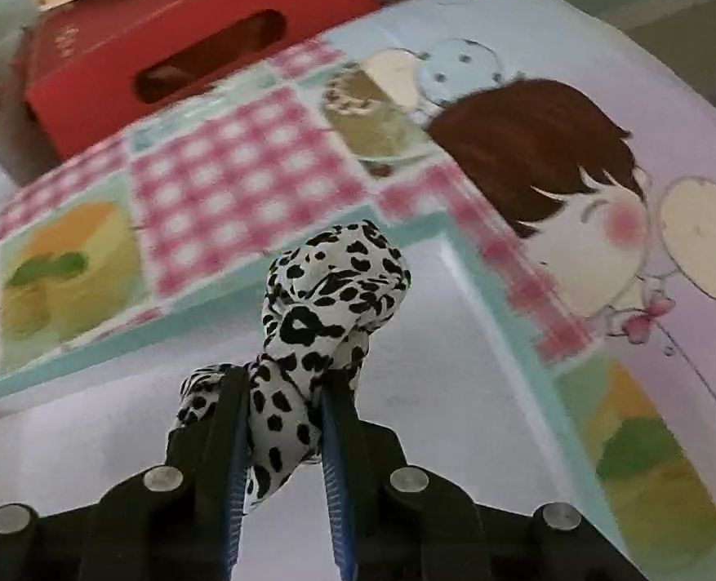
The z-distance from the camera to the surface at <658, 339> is 17.6 cm.
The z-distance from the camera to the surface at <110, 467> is 19.4 cm.
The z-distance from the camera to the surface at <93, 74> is 35.5 cm.
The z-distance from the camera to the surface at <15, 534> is 5.5 cm.
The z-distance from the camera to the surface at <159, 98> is 38.7 cm.
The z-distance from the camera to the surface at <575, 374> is 18.3 cm.
